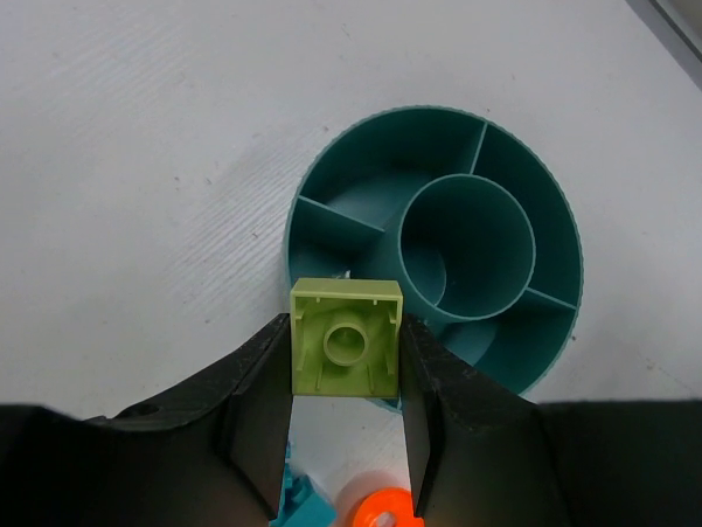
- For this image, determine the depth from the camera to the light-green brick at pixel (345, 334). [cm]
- The light-green brick at pixel (345, 334) sits about 13.7 cm away.
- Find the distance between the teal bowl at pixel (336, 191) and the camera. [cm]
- That's 27.4 cm.
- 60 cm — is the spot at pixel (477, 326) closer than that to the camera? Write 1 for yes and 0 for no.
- 1
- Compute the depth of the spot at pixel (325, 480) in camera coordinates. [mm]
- It's 274 mm away.
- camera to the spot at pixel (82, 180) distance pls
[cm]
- It's roughly 27.4 cm from the lens.
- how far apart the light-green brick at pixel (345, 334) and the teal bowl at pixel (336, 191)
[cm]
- Looks like 15.2 cm.
